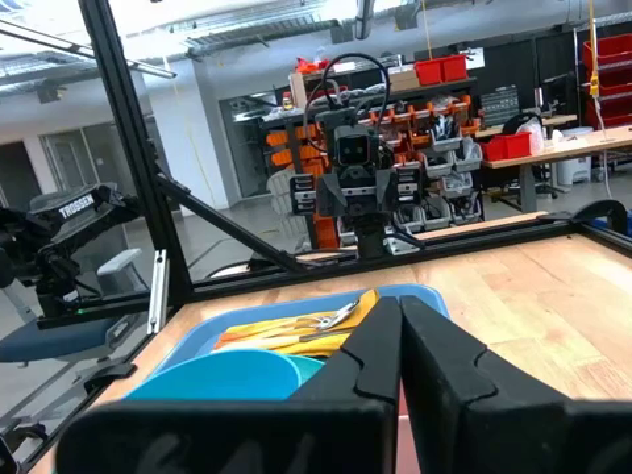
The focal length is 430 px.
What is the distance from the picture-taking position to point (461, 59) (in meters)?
2.162

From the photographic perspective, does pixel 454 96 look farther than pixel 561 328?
Yes

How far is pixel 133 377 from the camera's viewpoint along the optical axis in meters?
0.565

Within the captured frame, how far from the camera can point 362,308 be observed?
1.799ft

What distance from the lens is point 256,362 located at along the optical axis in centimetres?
37.2

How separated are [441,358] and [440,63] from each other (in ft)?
7.854

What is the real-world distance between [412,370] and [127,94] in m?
0.767

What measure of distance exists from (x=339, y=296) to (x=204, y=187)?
5171 mm

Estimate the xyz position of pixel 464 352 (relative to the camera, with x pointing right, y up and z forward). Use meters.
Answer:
(0.025, -0.020, 0.071)

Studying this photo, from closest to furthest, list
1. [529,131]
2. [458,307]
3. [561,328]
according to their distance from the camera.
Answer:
1. [561,328]
2. [458,307]
3. [529,131]

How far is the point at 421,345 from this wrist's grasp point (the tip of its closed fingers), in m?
0.030

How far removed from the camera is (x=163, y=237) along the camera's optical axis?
76.6 centimetres

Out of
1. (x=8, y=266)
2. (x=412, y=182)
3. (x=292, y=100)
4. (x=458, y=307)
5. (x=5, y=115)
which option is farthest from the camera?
(x=5, y=115)

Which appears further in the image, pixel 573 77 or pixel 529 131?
pixel 573 77

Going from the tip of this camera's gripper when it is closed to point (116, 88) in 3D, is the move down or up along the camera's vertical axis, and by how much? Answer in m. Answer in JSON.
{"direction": "up", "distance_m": 0.260}

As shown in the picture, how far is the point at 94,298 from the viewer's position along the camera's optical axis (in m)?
0.893

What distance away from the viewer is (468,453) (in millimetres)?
56

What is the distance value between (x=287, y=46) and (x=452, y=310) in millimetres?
5283

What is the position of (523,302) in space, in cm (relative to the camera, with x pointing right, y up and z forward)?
(26.2, -8.2, 51.3)

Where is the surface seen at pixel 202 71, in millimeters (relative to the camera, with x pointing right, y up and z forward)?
(-1366, 2009, 5321)

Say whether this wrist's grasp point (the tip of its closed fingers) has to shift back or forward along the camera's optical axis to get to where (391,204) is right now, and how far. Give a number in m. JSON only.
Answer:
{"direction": "forward", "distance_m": 0.470}

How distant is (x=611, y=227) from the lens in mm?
693

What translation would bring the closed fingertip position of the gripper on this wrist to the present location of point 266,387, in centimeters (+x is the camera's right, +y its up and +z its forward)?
(-6.1, -10.8, 25.6)

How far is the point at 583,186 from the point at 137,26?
4.646m

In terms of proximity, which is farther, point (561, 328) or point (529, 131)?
point (529, 131)

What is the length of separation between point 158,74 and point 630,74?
4.973 m

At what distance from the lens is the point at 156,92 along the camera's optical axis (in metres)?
5.367
